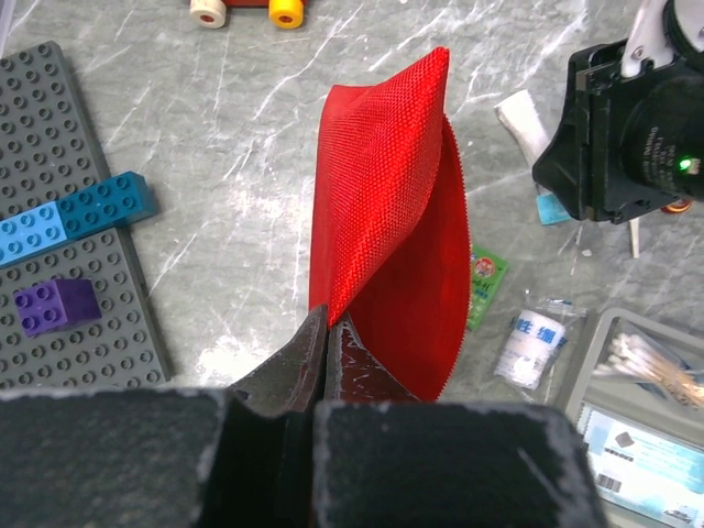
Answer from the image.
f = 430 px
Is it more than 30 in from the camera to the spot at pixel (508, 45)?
no

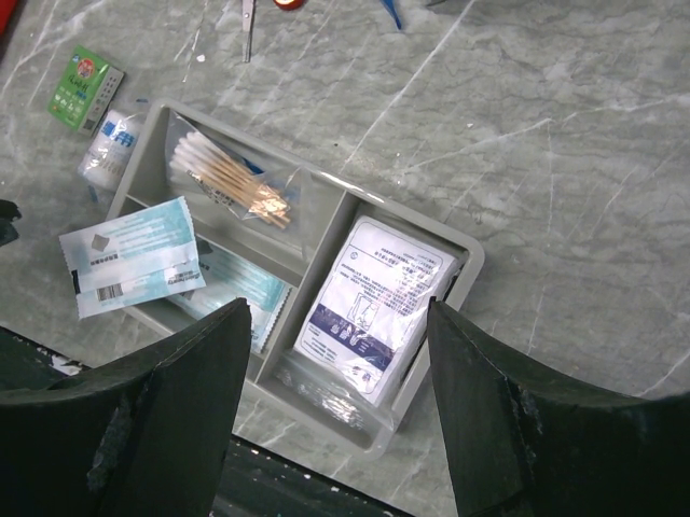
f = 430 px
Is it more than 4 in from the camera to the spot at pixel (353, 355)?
yes

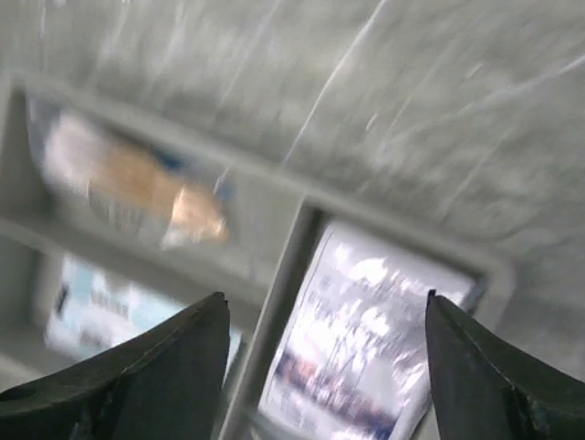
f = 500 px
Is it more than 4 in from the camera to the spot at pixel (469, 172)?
yes

